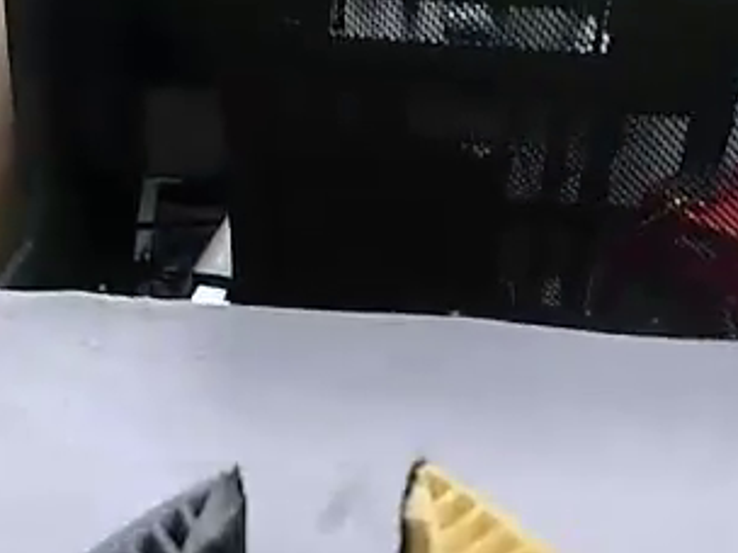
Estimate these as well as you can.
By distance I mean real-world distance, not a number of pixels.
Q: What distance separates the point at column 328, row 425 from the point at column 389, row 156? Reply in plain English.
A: The direct distance between the point at column 328, row 425 and the point at column 389, row 156 works out to 26.1 cm.
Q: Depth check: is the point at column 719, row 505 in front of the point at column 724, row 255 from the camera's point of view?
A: yes
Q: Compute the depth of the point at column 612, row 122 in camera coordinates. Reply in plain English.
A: The camera is separated from the point at column 612, row 122 by 61.5 cm.
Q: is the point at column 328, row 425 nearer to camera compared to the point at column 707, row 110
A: yes
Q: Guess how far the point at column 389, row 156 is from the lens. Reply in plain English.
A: Along the camera's viewing axis, the point at column 389, row 156 is 65.0 cm out.
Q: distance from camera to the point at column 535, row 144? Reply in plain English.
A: From the viewpoint of this photo, the point at column 535, row 144 is 63.4 cm away.
